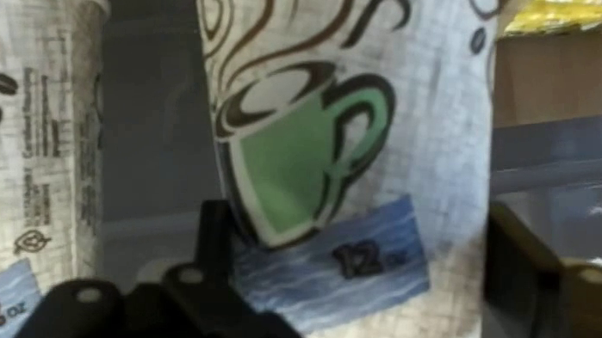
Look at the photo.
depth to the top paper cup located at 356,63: 13.9 cm.
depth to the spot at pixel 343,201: 14.4 cm.
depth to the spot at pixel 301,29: 13.9 cm.
